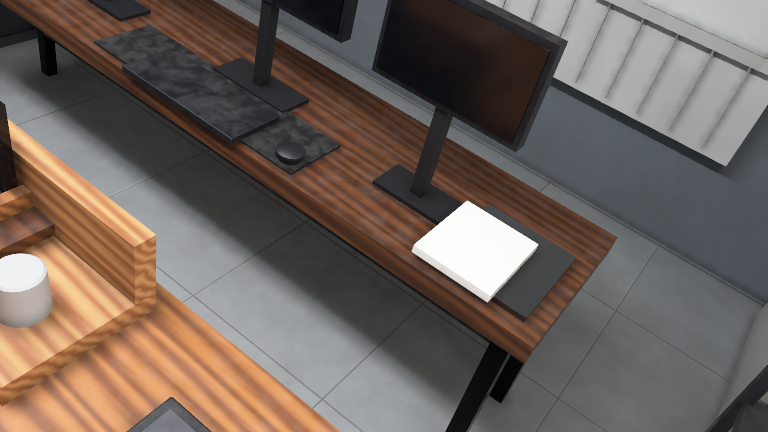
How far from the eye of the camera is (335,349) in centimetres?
239.7

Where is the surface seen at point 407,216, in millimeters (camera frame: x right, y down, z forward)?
(61, 1, 1787)

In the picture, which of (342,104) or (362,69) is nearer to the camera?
(342,104)

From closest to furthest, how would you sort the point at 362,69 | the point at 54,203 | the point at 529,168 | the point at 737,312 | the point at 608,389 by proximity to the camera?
the point at 54,203, the point at 608,389, the point at 737,312, the point at 529,168, the point at 362,69

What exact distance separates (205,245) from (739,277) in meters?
2.37

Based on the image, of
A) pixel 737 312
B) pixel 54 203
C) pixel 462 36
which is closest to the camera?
pixel 54 203

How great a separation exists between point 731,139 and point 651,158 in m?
0.40

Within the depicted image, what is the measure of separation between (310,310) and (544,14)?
5.434ft

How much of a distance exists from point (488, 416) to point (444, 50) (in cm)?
131.5

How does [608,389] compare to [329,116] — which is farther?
[608,389]

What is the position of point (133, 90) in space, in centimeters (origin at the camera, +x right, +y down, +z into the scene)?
(-73.5, -36.8, 202.1)

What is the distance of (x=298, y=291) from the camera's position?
2.56m

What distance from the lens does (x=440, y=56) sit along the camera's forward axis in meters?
1.58

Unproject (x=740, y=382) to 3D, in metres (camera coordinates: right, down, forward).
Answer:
(1.316, 0.615, 2.546)

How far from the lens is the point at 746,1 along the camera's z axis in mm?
2529

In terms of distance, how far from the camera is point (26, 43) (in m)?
3.39

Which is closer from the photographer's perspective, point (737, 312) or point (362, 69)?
point (737, 312)

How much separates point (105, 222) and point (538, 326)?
37.77 inches

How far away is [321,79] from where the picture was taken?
2213mm

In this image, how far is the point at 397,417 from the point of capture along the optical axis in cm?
224.5

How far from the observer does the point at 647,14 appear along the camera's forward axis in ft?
8.97

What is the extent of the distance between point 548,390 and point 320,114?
4.197 feet

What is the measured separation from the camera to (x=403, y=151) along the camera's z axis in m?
2.01
